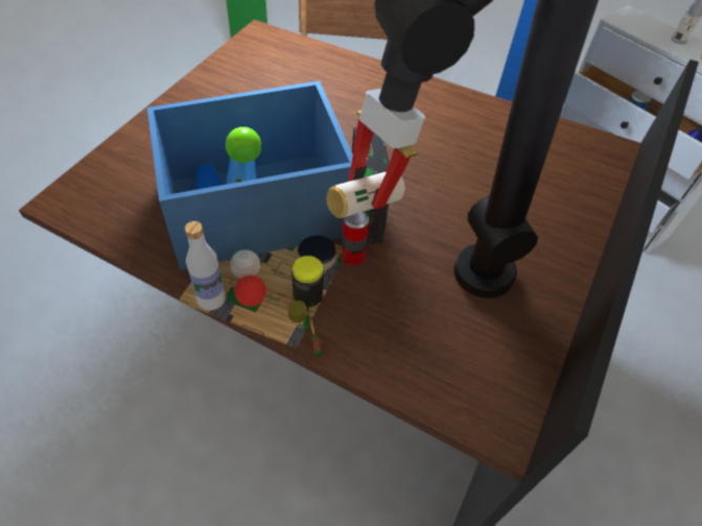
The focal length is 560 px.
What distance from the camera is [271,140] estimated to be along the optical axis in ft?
4.590

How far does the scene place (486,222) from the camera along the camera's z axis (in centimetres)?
111.9

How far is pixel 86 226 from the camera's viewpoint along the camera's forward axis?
1.298 metres

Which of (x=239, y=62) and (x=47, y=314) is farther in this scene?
(x=47, y=314)

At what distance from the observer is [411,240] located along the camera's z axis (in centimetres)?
132.4

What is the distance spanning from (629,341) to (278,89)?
68.13 inches

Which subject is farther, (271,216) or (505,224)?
(271,216)

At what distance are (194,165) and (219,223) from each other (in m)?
0.301

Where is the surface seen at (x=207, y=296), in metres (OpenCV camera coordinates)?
(-0.295, 0.070, 1.136)

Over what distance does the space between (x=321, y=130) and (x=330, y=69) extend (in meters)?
0.469

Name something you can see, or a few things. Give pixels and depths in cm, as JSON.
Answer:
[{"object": "cylinder", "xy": [297, 311], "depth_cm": 115.2}, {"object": "ball", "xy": [244, 263], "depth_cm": 118.2}, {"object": "bottle", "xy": [204, 269], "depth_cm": 106.7}, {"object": "can", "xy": [354, 238], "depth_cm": 119.1}]

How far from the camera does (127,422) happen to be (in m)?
1.942

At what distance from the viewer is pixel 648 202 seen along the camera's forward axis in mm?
1088

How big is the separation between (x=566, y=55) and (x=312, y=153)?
787 millimetres

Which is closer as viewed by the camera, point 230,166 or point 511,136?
point 511,136

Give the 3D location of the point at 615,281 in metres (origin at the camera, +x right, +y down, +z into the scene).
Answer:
(0.454, 0.032, 1.007)

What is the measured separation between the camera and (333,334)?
1158mm

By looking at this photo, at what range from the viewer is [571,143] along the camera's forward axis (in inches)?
61.63
